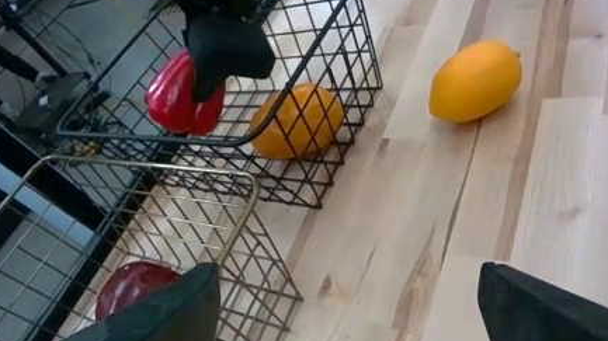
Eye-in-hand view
Say whether the point at [77, 97] is located less than 200 cm from the camera that shot this. (Y/N)
N.
21 cm — is the point at [416, 128] closer than that to the camera? (Y/N)
N.
Now find how far the point at [416, 128] is from the point at [375, 111]. Reply in plain English.
Straight line: 5.4 cm.
Which is farther away in this picture, the point at [32, 61] or the point at [375, 111]? Reply in plain English.
the point at [32, 61]
Estimate, in the real 3D scene, the distance from the point at [48, 100] to the point at [362, 35]. Reply in plain English.
It's about 317.7 cm.
Less than 30 cm from the camera: is that where the point at [329, 39] is? (Y/N)
N.
Estimate the distance between the camera and the point at [48, 100]. Reply in plain English.
Estimated at 314.7 cm.
Estimate how far from the lens the point at [362, 35] is. Reply in plain English.
55.8 cm, roughly.
